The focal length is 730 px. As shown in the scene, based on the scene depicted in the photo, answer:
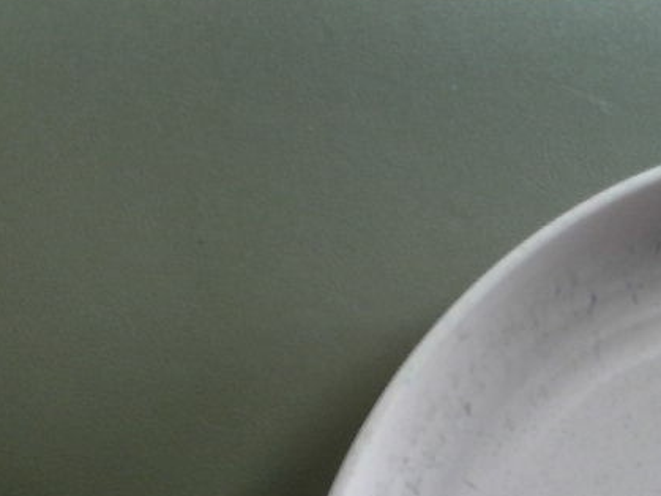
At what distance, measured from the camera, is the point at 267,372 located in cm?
15.8

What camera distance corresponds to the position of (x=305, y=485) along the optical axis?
0.16 m

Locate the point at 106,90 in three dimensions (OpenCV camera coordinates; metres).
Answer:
(-0.049, -0.034, 0.161)

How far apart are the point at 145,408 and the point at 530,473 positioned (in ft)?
0.27

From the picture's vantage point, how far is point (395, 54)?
0.562 ft

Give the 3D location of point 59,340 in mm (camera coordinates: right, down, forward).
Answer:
(-57, 19, 153)

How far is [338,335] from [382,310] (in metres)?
0.01

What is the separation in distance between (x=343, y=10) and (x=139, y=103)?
0.05 m

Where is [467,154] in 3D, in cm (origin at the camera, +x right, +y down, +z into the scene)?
(3.2, -2.1, 17.1)

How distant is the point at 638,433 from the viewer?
15.9 cm

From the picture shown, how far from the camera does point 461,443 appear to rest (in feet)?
0.49

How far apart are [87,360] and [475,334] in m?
0.08

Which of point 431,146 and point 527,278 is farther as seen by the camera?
point 431,146

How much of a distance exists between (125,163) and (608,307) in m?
0.11

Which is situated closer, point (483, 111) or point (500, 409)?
point (500, 409)

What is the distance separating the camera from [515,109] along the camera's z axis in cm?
17.4

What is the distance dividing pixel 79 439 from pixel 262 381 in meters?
0.04

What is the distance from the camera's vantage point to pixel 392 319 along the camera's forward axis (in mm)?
163

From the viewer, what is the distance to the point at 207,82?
0.539 feet

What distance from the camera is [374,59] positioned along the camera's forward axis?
0.559 ft

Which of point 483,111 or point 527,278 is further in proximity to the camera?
point 483,111
